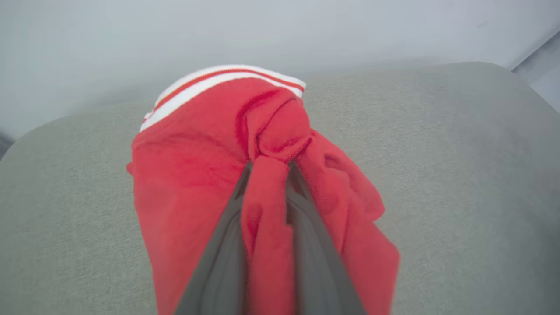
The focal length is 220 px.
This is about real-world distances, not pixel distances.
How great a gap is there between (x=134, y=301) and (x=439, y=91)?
0.597m

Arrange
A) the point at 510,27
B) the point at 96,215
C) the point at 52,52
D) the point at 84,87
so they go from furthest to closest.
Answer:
1. the point at 510,27
2. the point at 84,87
3. the point at 52,52
4. the point at 96,215

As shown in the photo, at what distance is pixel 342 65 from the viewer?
1.879 feet

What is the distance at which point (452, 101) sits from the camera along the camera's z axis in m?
0.419

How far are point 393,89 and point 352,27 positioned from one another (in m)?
0.185

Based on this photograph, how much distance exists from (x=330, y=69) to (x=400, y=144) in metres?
0.324

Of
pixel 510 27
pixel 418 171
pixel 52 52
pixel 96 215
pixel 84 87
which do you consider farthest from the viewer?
pixel 510 27

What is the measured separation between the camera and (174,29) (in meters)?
0.405

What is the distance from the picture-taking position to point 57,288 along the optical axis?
201 mm

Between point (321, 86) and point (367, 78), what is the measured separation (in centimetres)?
11.0

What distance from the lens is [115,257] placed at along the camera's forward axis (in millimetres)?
220

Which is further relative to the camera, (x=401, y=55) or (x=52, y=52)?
(x=401, y=55)

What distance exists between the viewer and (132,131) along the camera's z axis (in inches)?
12.06

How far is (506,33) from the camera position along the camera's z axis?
0.600 meters

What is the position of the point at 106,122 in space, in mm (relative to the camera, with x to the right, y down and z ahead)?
(-258, -44, 315)

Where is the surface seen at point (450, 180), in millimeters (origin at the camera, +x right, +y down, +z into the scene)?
(255, 43, 309)

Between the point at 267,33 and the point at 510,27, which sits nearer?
the point at 267,33

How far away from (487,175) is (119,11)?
67.0 centimetres

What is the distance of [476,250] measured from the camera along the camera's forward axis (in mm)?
263

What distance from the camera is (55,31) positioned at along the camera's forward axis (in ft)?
1.167

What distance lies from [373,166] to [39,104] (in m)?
0.717

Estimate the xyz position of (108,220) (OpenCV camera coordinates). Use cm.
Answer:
(-19.3, 7.8, 23.8)

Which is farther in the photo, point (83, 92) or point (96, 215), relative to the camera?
point (83, 92)
